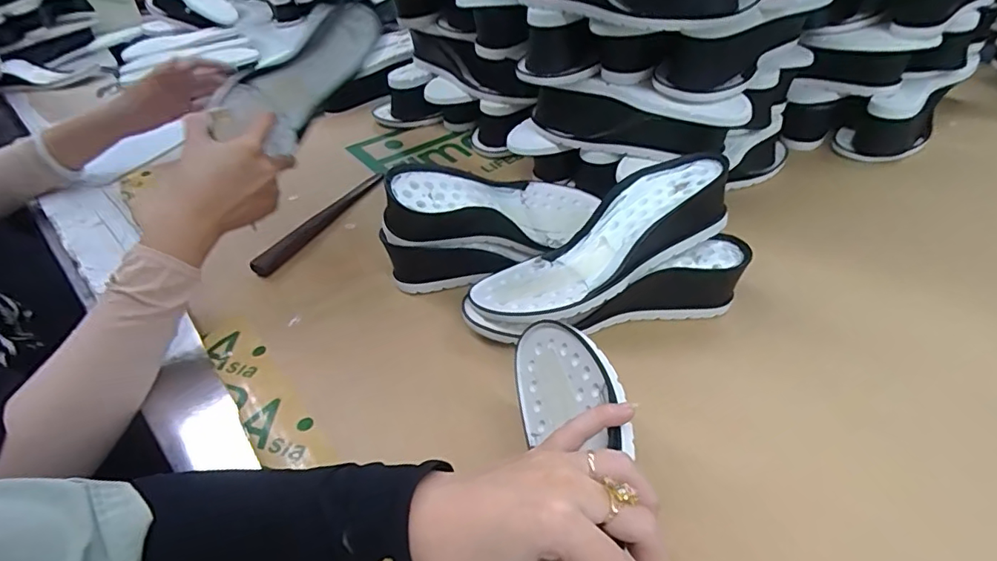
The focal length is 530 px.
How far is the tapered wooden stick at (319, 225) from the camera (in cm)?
62.7
